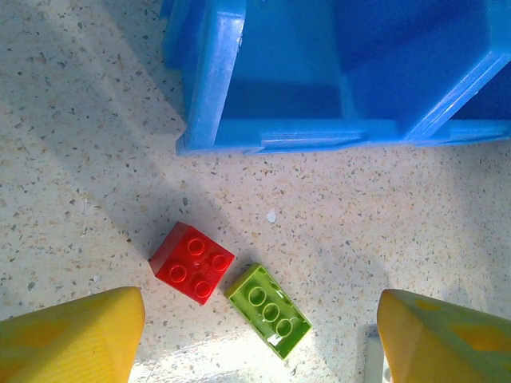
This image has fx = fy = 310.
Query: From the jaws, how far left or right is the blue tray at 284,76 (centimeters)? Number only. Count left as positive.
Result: -1.7
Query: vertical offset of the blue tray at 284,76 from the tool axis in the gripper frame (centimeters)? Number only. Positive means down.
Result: -4.4
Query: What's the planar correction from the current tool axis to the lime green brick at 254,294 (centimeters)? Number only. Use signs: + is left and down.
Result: 0.4, 8.6
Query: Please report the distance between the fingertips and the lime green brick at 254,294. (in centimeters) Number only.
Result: 12.3
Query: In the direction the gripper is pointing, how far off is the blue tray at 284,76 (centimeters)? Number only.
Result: 17.6
